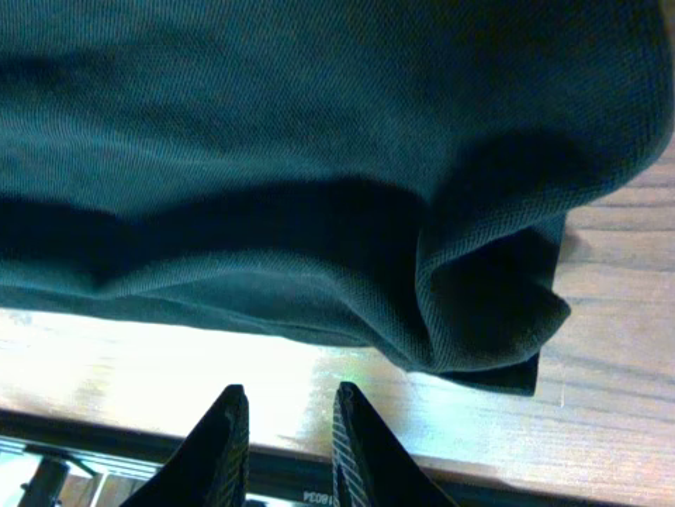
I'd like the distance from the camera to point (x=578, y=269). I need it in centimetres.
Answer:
Point (x=578, y=269) sits about 14.5 centimetres away.
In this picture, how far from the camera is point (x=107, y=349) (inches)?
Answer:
The depth is 9.4 inches.
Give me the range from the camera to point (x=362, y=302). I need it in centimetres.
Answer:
Point (x=362, y=302) sits about 12.2 centimetres away.
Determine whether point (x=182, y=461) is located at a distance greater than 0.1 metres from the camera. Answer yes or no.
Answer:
no
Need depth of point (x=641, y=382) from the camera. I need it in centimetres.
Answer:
I'd estimate 18.6 centimetres.
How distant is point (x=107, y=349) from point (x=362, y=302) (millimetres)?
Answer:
Approximately 180 millimetres.
